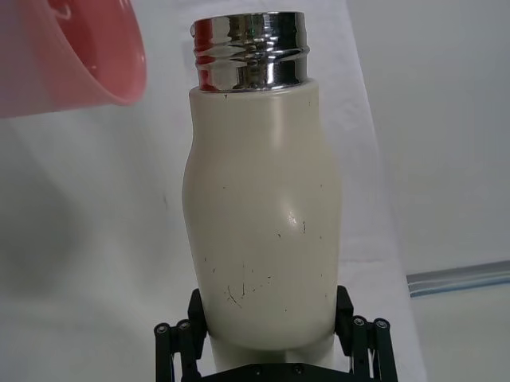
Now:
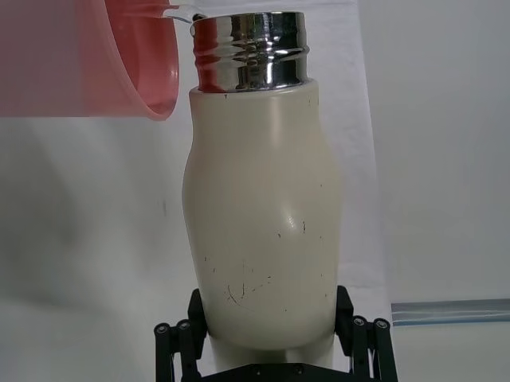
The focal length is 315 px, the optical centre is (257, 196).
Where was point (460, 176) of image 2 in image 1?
[465, 139]
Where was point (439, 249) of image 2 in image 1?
[451, 216]
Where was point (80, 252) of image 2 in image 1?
[79, 251]
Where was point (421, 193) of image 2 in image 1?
[427, 161]
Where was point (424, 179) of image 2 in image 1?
[428, 146]
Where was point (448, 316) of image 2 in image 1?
[466, 282]
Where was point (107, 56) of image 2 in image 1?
[56, 44]
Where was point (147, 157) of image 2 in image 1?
[140, 153]
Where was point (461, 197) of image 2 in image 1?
[469, 160]
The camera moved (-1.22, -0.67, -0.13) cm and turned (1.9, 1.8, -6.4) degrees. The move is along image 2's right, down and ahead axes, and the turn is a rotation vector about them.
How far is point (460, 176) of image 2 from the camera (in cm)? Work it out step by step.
Match in image 1: (465, 139)
Lens distortion: small
Without the rotation = (465, 139) rotated by (-1.9, -1.8, 6.4) degrees = (455, 173)
Parallax in x = 455 - 460 = -5 px, too small to triangulate
Estimated depth: about 68.1 cm
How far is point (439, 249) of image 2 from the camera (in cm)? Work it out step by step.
Match in image 1: (451, 216)
Lens distortion: small
Without the rotation = (451, 216) rotated by (-1.9, -1.8, 6.4) degrees = (434, 247)
Parallax in x = 434 - 439 = -5 px, too small to triangulate
Estimated depth: about 69.3 cm
